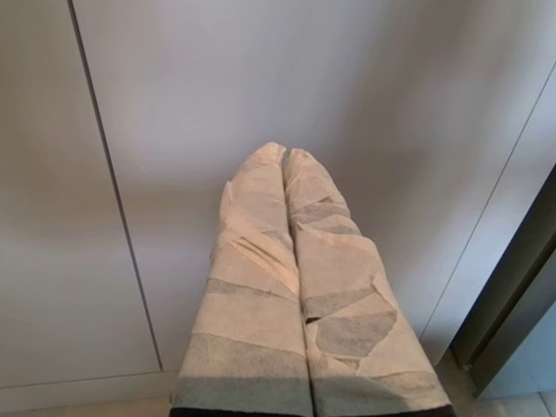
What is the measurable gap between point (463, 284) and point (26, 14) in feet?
2.419

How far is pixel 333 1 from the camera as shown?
1.516ft

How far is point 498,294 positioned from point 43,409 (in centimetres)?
84.2

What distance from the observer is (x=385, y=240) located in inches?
29.72

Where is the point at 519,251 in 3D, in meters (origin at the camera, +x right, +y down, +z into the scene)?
(0.356, 0.063, 0.846)

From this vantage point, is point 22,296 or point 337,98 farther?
point 22,296

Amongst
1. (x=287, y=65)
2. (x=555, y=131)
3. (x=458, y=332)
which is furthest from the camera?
(x=458, y=332)

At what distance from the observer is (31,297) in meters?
0.704

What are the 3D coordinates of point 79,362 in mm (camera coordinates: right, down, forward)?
(-333, 256, 877)

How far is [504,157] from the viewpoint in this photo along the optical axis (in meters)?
0.668

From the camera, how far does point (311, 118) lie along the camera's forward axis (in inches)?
22.02

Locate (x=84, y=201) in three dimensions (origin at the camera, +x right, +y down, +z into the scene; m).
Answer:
(-0.217, -0.008, 0.584)

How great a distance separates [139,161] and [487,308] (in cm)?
67.5

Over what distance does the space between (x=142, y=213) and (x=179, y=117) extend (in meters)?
0.149

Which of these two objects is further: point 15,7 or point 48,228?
point 48,228

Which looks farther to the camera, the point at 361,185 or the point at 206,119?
the point at 361,185

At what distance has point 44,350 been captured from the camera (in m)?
0.820

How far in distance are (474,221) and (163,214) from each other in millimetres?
420

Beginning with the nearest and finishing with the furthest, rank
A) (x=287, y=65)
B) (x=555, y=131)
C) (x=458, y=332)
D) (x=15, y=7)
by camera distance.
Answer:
(x=15, y=7) < (x=287, y=65) < (x=555, y=131) < (x=458, y=332)

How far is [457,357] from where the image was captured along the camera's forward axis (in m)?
1.083

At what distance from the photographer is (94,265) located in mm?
676

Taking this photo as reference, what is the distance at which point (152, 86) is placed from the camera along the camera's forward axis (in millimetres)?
488

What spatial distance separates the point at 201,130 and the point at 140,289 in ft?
0.970
